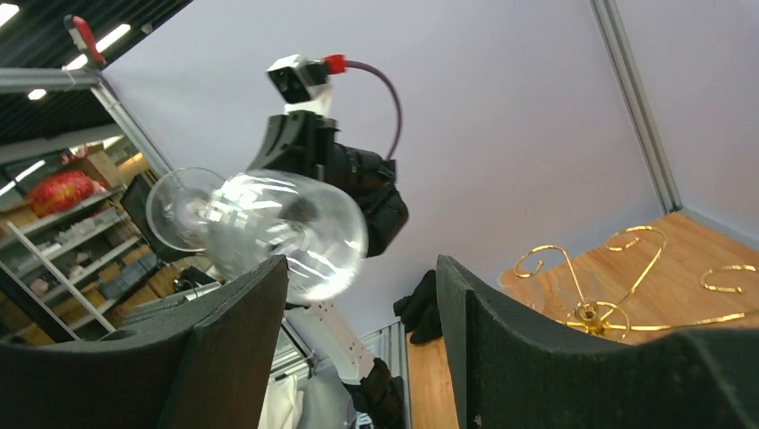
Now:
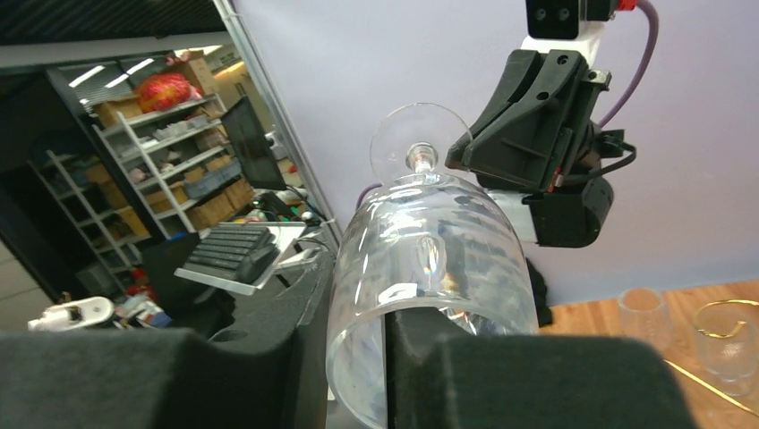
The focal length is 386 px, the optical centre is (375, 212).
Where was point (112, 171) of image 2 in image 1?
[7, 288]
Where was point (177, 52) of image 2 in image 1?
[73, 149]
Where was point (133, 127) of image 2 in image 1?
[29, 235]
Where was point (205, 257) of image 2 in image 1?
hidden
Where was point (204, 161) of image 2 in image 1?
[119, 255]
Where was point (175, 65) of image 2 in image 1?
[72, 163]
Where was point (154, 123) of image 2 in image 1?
[54, 227]
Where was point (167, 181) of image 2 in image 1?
[78, 286]
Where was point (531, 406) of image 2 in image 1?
on the gripper
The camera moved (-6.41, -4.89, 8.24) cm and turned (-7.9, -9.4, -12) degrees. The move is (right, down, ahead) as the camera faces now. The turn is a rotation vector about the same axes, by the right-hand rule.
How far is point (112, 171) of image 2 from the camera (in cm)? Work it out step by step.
Match in image 1: (7, 288)
Lens distortion: small
Without the rotation = (7, 288) rotated by (7.9, 9.4, 12) degrees = (112, 166)
Shift in y = 166 - 171 = -5 px, too small to triangulate
Estimated depth: about 398.0 cm
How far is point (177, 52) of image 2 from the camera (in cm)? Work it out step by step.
Match in image 1: (73, 149)
Lens distortion: small
Without the rotation = (73, 149) rotated by (7.9, 9.4, 12) degrees = (177, 50)
Shift in y = 50 - 52 = -2 px, too small to triangulate
Estimated depth: about 444.7 cm
